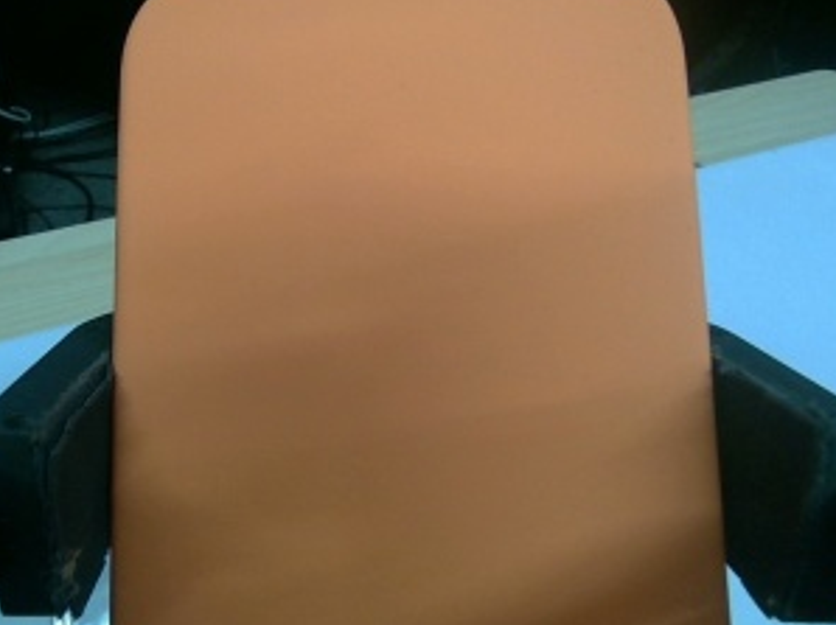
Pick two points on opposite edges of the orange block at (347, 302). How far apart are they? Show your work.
True span: about 7.4 cm
Edges: (116, 302), (702, 302)
Span in pixels = 702 - 116 = 586 px
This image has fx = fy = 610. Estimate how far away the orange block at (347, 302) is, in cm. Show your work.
Depth = focal length * true span / span in pixels = 610 * 7.4 / 586 = 7.7 cm
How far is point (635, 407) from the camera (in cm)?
7.6
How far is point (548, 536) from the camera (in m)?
0.075
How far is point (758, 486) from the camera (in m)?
0.072
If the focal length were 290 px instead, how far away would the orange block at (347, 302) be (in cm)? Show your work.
Depth = focal length * true span / span in pixels = 290 * 7.4 / 586 = 3.7 cm
